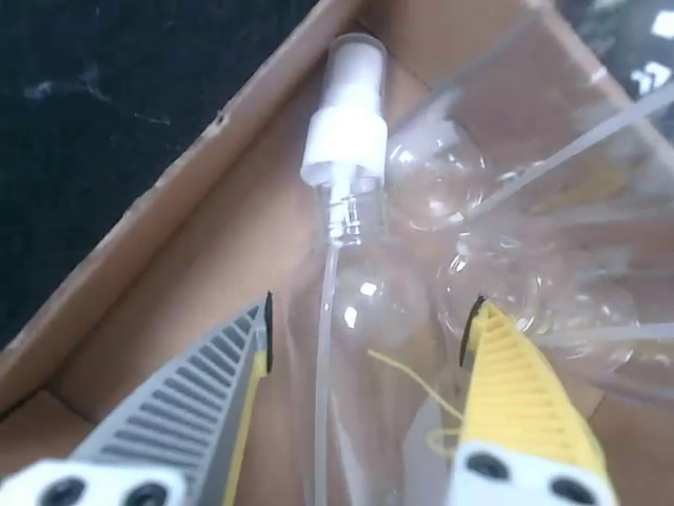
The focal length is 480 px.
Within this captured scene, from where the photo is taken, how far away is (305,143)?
136 mm

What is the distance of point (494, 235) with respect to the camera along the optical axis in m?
0.16

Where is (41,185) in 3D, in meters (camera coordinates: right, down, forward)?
(-0.079, -0.017, 0.134)

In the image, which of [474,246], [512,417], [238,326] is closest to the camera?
[512,417]

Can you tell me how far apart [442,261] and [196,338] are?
0.08 m

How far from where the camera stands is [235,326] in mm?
115

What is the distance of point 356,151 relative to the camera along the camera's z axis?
4.98 inches

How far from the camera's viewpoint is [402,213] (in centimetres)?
15.7

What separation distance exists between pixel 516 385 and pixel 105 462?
76 mm

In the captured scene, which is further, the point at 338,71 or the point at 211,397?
the point at 338,71

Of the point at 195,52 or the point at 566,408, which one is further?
the point at 195,52

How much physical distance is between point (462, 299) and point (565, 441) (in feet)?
0.26

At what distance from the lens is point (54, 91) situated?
0.14 meters

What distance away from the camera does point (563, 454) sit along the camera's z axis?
0.256 ft

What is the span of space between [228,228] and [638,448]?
0.456 feet

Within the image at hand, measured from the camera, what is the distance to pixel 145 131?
0.14 metres

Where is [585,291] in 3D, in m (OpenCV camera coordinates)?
(0.090, 0.016, 0.166)

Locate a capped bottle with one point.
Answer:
[354,307]
